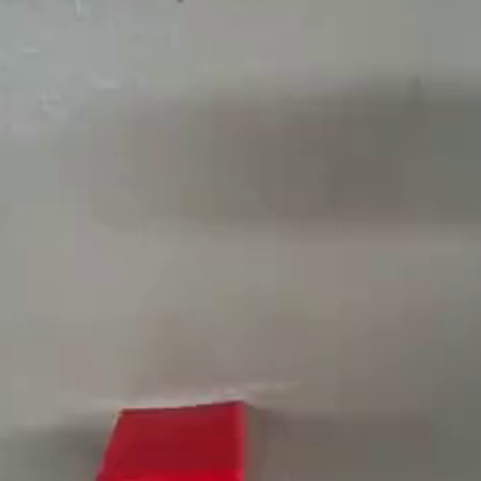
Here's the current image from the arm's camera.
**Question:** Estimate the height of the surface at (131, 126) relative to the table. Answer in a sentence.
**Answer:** Relative to the table, the height of the surface at (131, 126) is 0.000 metres.

